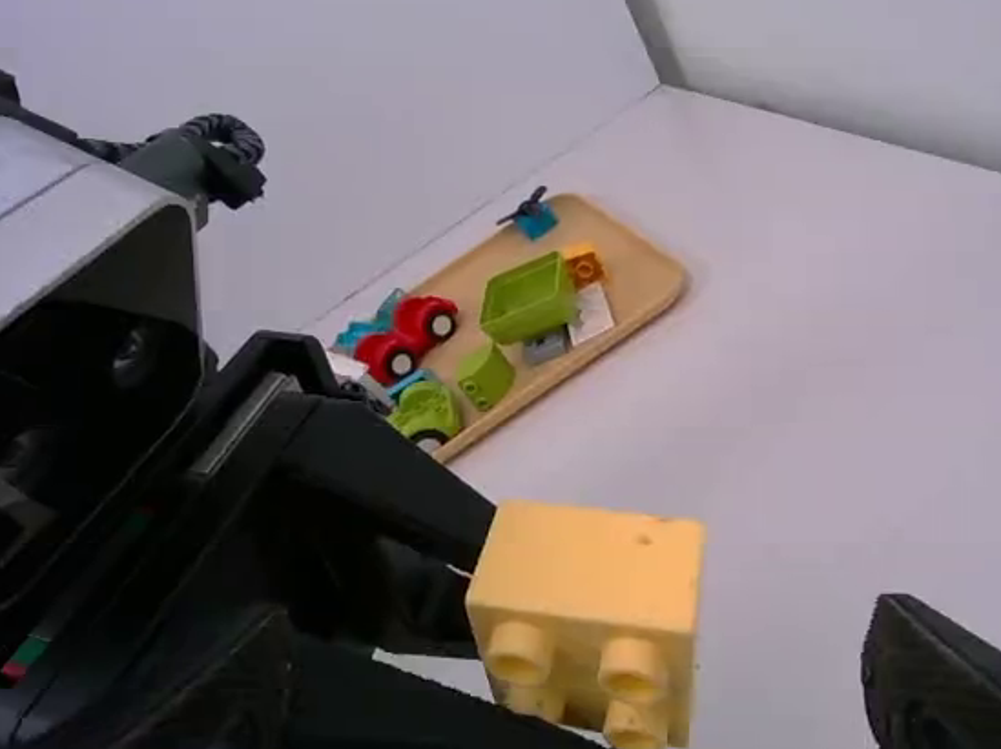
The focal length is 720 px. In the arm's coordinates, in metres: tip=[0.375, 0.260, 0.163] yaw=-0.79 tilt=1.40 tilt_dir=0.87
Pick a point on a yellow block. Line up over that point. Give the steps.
Yellow block: pixel (586, 576)
Going straight down, the gripper lands at: (592, 648)
Error right in the image ~ 0.000 m
Error up in the image ~ 0.010 m
Image right, in the arm's axes = (cos(yaw), sin(yaw)) = (cos(-0.79), sin(-0.79)) = (0.704, -0.710)
Image up, in the arm's axes = (-sin(yaw), cos(yaw)) = (0.710, 0.704)
Move = error right * image right + error up * image up = 0.000 * (0.704, -0.710) + 0.010 * (0.710, 0.704) = (0.007, 0.007) m
New position = tip + move = (0.375, 0.260) + (0.007, 0.007) = (0.382, 0.267) m
Distance to move = sqrt(0.007**2 + 0.007**2) = 0.010 m
Lined up before moving (within 0.02 m)? 0.010 < 0.02, so yes
